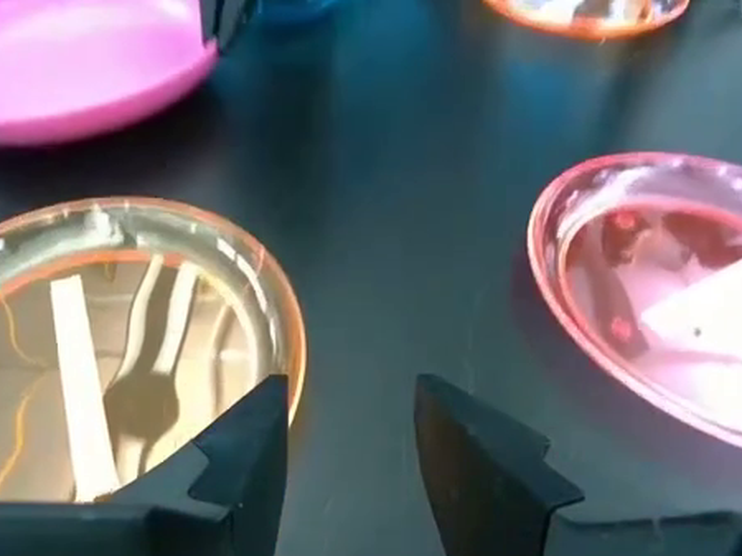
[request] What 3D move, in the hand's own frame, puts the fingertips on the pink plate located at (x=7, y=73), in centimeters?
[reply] Left: 19.5 cm, up: 7.7 cm, forward: 26.5 cm.
